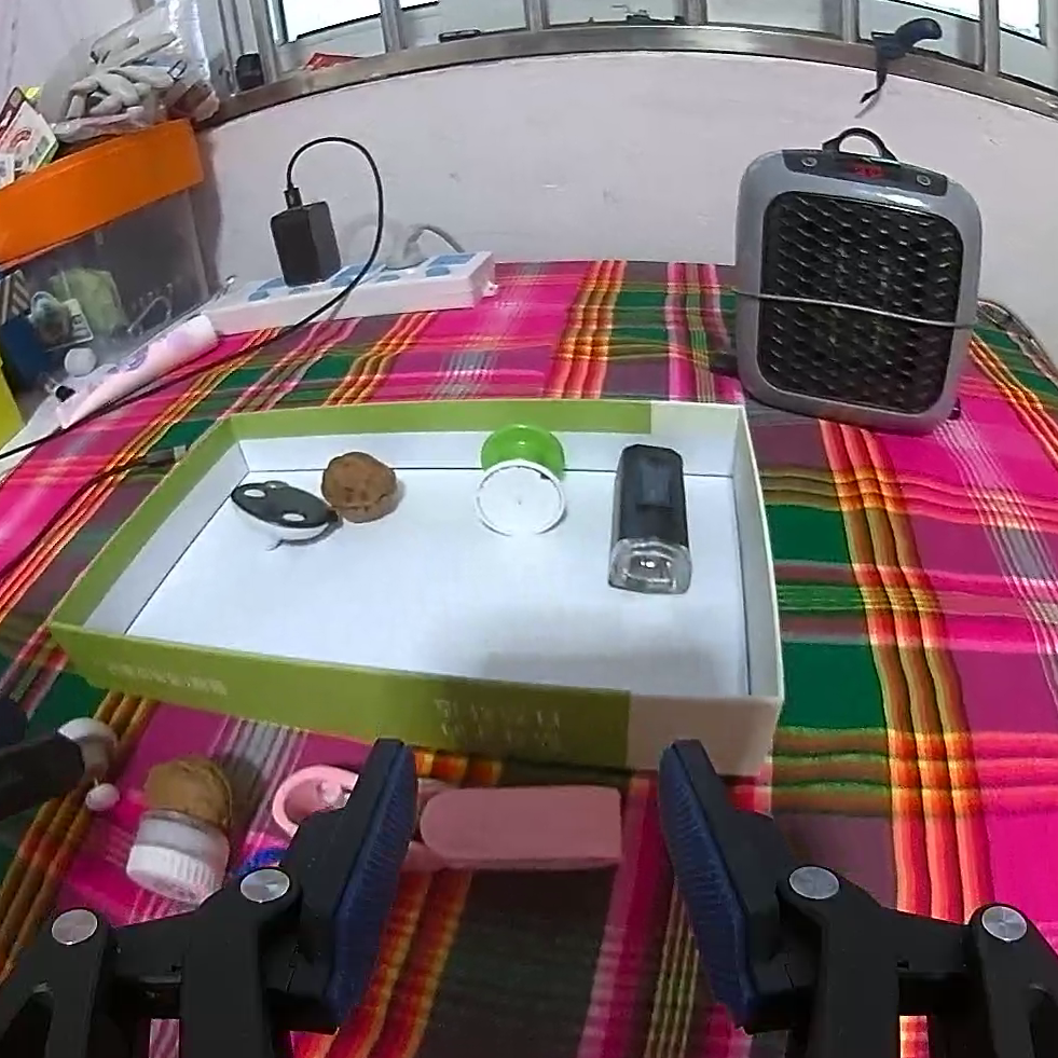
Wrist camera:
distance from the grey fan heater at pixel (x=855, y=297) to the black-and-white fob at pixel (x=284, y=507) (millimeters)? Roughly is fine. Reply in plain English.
The distance from the grey fan heater to the black-and-white fob is 264 millimetres.
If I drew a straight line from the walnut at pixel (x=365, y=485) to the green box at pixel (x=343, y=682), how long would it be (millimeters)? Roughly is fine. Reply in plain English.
Measured point to point, the walnut and the green box are 109 millimetres apart.
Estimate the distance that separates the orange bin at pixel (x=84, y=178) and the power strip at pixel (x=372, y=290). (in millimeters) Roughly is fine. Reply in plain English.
A string stretched from the orange bin to the power strip would measure 301 millimetres.
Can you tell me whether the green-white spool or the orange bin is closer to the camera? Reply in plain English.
Between the orange bin and the green-white spool, the nearer to the camera turns out to be the green-white spool.
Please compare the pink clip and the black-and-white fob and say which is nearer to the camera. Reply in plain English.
Between the black-and-white fob and the pink clip, the nearer to the camera turns out to be the pink clip.
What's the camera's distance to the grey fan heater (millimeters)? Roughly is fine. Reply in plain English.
The grey fan heater appears at a camera distance of 251 millimetres.
